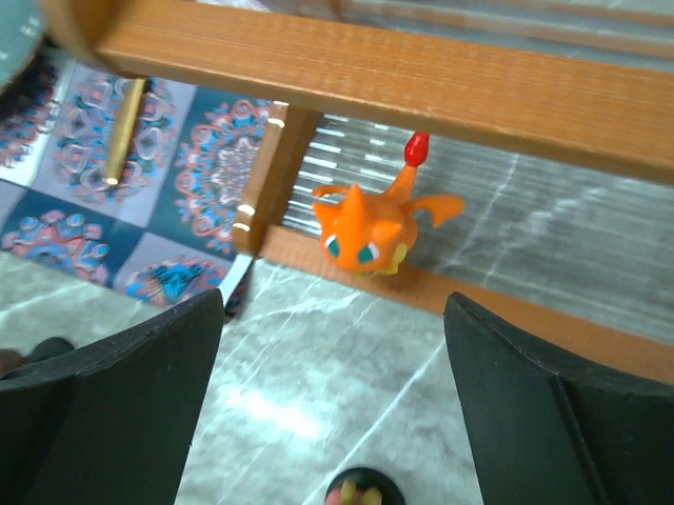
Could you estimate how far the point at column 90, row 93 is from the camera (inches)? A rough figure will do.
About 12 in from the camera.
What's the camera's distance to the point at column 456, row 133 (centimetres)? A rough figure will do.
9 cm, roughly.
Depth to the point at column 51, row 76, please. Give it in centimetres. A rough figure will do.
33 cm or so.
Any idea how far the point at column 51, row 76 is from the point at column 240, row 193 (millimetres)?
Straight line: 202 mm.
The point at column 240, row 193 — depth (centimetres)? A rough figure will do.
The camera is 28 cm from the point at column 240, row 193.
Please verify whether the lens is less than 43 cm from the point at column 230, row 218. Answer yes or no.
Yes.
